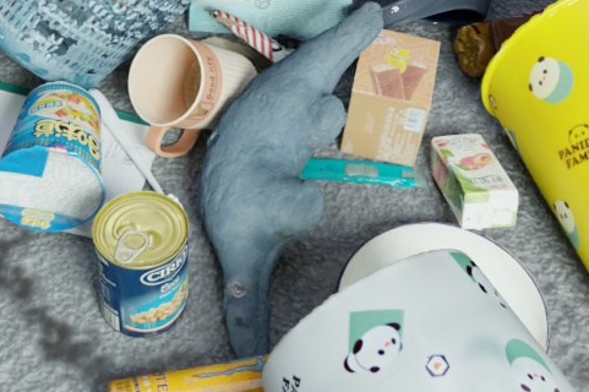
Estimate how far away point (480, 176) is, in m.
1.044
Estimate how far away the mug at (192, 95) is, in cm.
106.3
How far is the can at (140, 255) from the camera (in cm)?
92.9
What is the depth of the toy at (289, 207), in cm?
101.1
